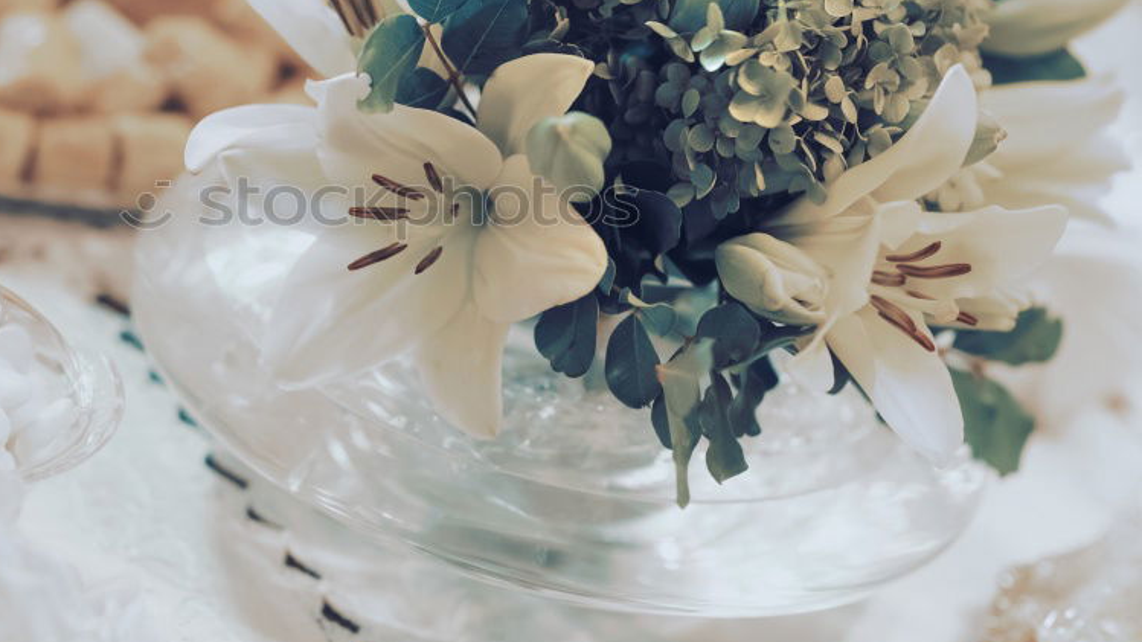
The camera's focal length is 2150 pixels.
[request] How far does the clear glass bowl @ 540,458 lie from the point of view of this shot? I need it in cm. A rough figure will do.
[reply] 72 cm
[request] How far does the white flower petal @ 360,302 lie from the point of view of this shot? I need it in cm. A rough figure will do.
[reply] 64 cm
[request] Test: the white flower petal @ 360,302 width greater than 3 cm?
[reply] yes
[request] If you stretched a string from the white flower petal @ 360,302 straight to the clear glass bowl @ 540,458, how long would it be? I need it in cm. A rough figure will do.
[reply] 12 cm
